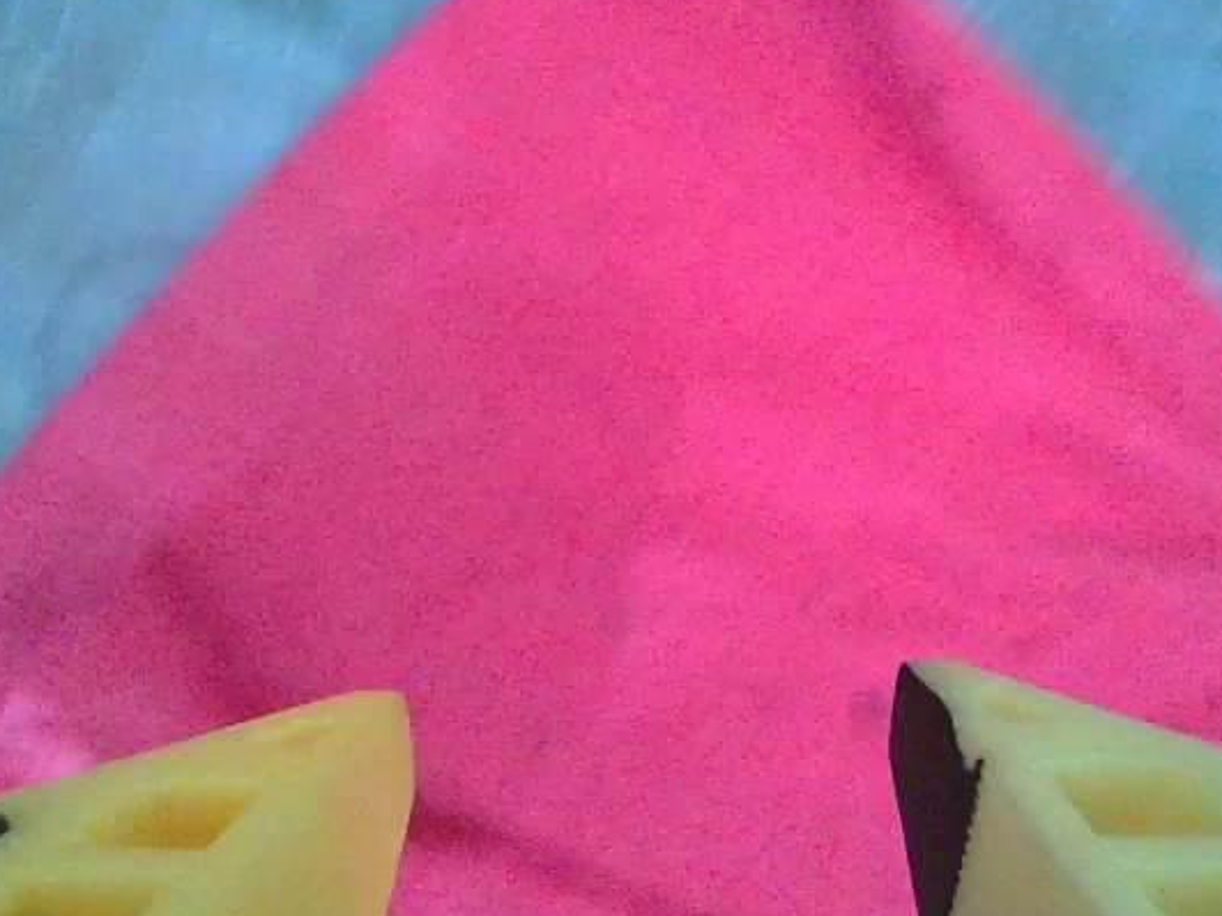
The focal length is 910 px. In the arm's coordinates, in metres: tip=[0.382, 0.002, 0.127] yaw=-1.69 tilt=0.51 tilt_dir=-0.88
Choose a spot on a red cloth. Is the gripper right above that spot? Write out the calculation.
Red cloth: at (686, 360)
Spot straight below the gripper: (467, 489)
Offset right in the image: about 0.053 m
Offset up in the image: about 0.027 m
Image right, in the arm's axes = (cos(yaw), sin(yaw)) = (cos(-1.69), sin(-1.69)) = (-0.119, -0.993)
Image up, in the arm's axes = (-sin(yaw), cos(yaw)) = (0.993, -0.119)
Move = offset right * image right + offset up * image up = 0.053 * (-0.119, -0.993) + 0.027 * (0.993, -0.119) = (0.021, -0.056) m
Goal = tip + move = (0.382, 0.002) + (0.021, -0.056) = (0.403, -0.054) m
Length of the move = sqrt(0.021^2 + (-0.056)^2) = 0.060 m
Lined up (within 0.02 m)? 0.060 >= 0.02, so no
